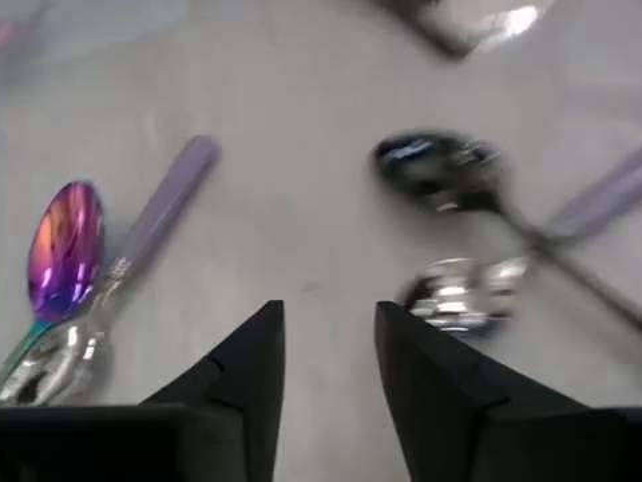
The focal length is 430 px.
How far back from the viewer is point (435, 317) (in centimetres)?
15.7

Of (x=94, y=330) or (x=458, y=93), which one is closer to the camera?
(x=94, y=330)

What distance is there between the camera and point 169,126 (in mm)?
258

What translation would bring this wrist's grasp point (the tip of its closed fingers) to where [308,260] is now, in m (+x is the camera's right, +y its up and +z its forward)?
(-0.008, 0.011, 0.088)

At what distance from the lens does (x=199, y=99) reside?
0.27 meters

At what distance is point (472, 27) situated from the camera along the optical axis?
0.877ft

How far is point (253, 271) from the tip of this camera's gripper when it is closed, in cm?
9.5

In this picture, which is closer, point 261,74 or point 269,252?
point 269,252

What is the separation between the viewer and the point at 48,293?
0.19 metres

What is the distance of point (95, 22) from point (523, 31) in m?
0.28

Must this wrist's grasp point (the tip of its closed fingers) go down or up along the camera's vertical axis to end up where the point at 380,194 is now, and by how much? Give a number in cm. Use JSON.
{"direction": "up", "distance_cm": 4.2}

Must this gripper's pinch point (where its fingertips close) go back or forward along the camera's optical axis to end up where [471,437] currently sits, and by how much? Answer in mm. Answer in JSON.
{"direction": "back", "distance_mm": 48}

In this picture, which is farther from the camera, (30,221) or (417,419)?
(30,221)

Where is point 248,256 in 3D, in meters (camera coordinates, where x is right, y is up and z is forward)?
(-0.035, -0.007, 0.203)

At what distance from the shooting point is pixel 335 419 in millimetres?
161

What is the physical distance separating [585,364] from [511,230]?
58 mm

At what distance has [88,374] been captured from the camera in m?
0.18

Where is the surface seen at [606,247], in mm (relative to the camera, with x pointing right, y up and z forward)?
(116, -2, 184)

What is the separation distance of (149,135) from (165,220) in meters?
0.07

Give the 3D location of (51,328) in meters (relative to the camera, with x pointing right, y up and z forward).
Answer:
(-0.125, -0.041, 0.190)

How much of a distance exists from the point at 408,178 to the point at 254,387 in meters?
0.16

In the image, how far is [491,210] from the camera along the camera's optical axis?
0.19 m

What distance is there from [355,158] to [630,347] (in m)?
0.14

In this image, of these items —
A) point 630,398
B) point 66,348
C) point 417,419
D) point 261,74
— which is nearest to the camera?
point 417,419

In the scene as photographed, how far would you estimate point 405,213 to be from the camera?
0.20 m

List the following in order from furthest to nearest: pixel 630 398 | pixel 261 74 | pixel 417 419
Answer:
pixel 261 74
pixel 630 398
pixel 417 419

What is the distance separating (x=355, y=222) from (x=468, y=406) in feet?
0.48
